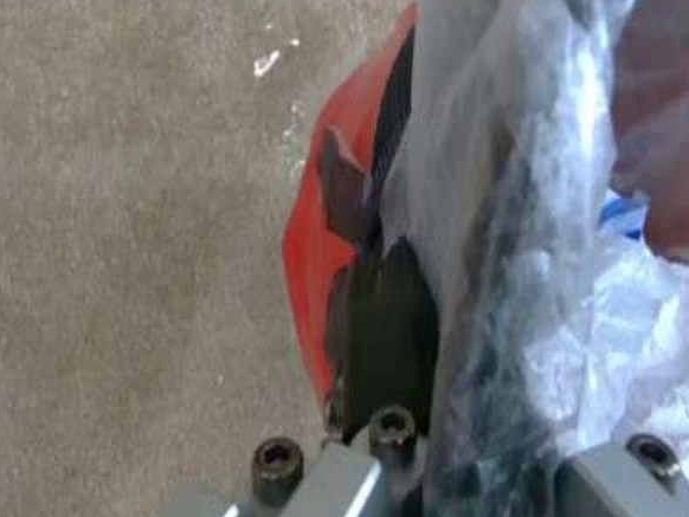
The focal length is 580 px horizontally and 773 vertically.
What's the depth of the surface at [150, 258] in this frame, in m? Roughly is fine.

Close to 0.45 m.

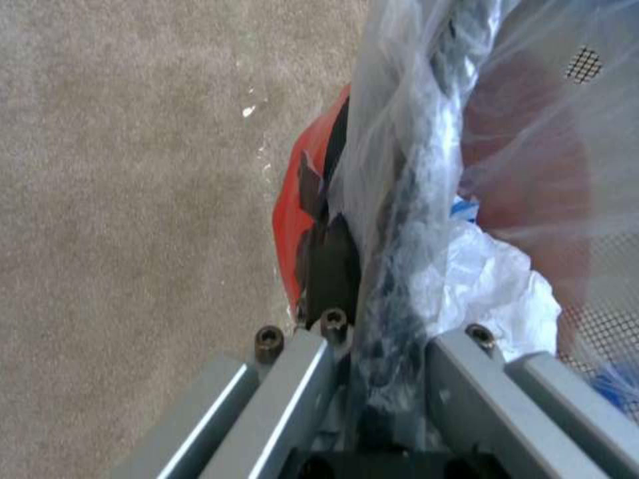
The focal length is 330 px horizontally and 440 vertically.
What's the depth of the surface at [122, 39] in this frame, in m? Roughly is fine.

Close to 0.45 m.

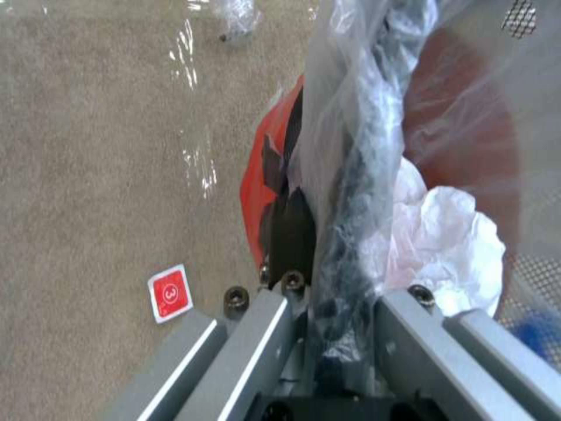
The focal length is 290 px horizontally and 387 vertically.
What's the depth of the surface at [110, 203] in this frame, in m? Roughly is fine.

Close to 0.38 m.

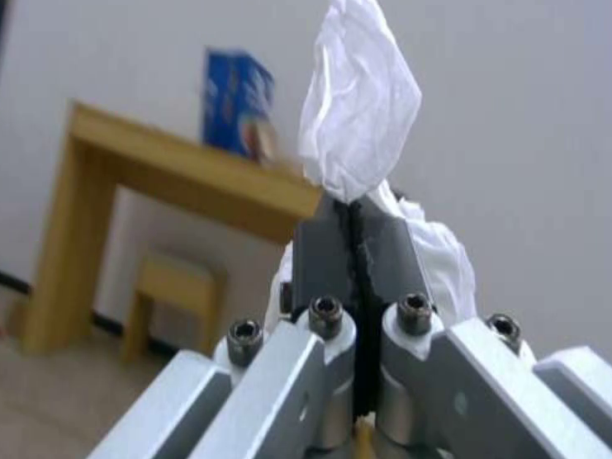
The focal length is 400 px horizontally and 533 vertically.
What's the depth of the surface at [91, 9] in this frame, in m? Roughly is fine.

Close to 1.66 m.

